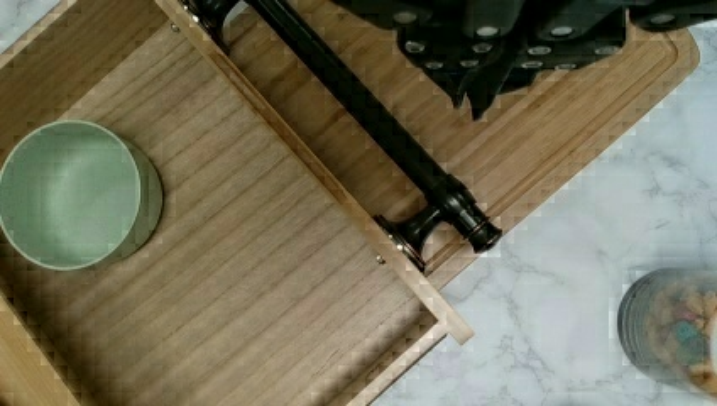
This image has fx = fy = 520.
**If you stretched a string from point (687,246) straight to point (340,41), how long would it be? Tell me briefly.**
About 336 millimeters apart.

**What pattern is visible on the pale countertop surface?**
The countertop has a grey, marble-like veined pattern.

**Quick check: how far is the green bowl at pixel (71,195) from point (646,213)? Tell me briefly.**
474 millimeters or so.

**How much distance separates the camera from the green bowl at pixel (71,195)? Use a full sentence.**
The camera is 429 millimeters from the green bowl at pixel (71,195).

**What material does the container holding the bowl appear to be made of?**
The container appears to be made of wood.

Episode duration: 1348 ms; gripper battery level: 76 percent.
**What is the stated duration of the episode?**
1348 ms

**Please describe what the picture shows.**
A light green bowl sits in a wooden drawer or tray with a black handle, which rests over a wooden board on a pale countertop, with a clear jar at the right and a black gripper at the top.

